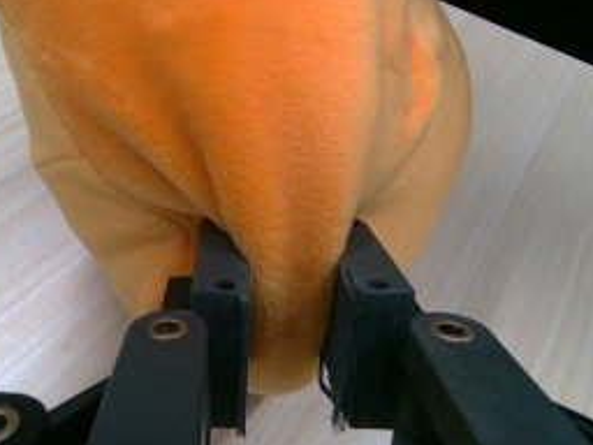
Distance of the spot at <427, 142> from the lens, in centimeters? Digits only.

10.3

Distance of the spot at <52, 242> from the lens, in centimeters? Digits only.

16.7

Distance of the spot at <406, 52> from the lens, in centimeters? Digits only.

9.2

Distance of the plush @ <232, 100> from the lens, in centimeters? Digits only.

7.7

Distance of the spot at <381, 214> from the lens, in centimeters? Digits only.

10.8

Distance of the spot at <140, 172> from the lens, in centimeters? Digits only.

8.6

